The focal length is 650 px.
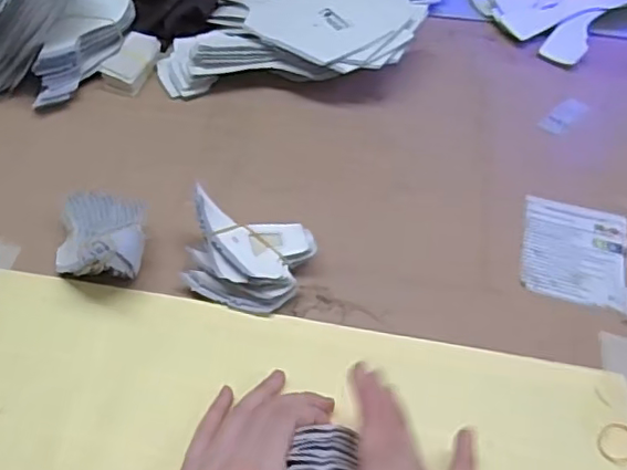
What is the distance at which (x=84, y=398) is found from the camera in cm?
42.1

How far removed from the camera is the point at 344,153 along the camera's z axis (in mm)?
562

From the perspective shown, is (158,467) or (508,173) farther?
(508,173)

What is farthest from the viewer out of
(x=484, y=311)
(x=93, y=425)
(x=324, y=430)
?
(x=484, y=311)

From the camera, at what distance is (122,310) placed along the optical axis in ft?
1.500

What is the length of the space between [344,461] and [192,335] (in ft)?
0.472

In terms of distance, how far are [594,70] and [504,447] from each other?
37.6 cm

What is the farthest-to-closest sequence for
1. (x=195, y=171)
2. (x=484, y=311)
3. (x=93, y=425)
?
(x=195, y=171), (x=484, y=311), (x=93, y=425)

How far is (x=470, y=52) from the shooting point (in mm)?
649

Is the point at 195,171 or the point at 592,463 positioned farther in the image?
the point at 195,171

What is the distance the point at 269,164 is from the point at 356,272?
122mm

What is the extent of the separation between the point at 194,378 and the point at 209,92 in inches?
10.80

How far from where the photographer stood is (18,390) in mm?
417

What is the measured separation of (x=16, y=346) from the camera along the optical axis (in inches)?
17.08

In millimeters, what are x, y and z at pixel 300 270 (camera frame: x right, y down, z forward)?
(-12, 26, 490)

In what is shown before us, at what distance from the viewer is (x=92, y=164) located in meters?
0.521

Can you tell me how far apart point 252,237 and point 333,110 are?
176mm

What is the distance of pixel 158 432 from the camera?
1.351 feet

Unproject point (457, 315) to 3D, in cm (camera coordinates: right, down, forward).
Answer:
(9.6, 5.5, 47.7)

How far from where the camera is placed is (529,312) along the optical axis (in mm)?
488

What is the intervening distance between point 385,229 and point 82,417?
262 millimetres

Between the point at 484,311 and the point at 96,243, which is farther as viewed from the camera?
the point at 484,311

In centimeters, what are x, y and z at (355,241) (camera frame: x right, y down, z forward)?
(2.9, 0.5, 51.2)
